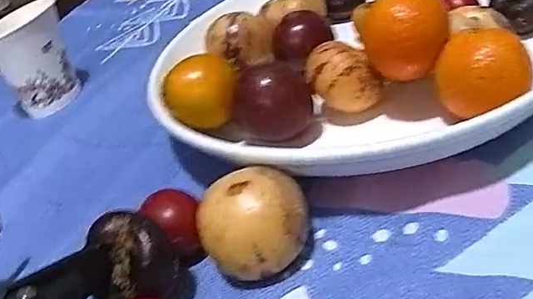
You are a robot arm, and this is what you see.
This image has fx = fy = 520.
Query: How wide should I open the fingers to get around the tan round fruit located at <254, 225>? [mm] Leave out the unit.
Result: 44
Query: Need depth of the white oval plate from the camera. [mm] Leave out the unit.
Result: 196
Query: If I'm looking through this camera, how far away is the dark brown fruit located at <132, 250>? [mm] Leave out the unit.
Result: 181
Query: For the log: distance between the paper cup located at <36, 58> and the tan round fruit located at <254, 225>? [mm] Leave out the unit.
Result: 283
